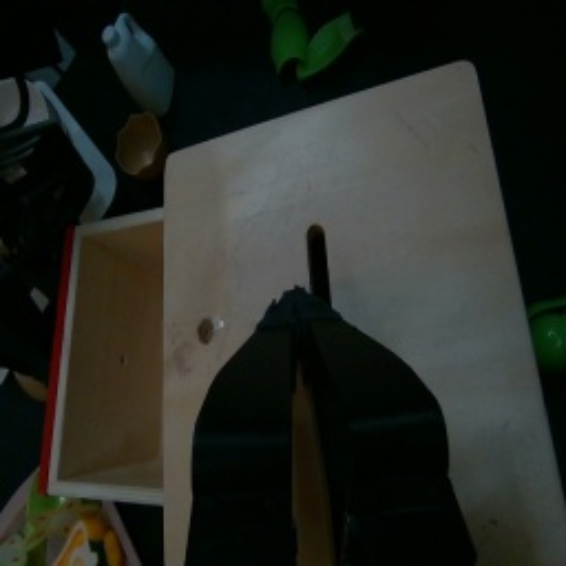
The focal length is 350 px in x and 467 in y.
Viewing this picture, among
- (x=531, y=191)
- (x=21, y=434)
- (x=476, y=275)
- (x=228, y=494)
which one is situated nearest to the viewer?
(x=228, y=494)

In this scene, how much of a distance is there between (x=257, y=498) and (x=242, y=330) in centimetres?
8.0

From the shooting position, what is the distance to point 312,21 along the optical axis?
28.3cm

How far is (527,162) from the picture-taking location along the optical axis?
219 millimetres

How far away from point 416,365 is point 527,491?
0.143ft

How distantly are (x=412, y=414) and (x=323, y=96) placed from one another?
0.233 meters

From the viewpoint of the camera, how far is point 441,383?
4.84 inches

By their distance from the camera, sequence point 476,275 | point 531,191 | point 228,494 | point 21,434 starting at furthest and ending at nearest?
point 21,434 → point 531,191 → point 476,275 → point 228,494

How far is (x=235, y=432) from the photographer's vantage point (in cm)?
7.2

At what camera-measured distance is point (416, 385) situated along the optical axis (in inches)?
3.22

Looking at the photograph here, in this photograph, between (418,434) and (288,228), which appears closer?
(418,434)

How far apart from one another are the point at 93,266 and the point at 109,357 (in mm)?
46

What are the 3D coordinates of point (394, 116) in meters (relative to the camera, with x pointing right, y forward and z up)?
(0.046, 0.144, 0.052)

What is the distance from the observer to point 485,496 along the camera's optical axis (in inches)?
4.46

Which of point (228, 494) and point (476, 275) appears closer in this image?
point (228, 494)

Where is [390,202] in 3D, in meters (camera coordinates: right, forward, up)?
(0.042, 0.139, 0.024)

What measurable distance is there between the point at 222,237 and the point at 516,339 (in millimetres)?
119

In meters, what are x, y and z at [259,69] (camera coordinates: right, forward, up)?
(-0.021, 0.287, 0.132)

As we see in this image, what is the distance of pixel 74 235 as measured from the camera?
218mm

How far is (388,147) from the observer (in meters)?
0.143

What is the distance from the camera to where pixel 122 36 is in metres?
0.270

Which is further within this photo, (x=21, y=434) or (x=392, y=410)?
(x=21, y=434)

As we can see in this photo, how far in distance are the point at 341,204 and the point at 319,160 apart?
1.9cm
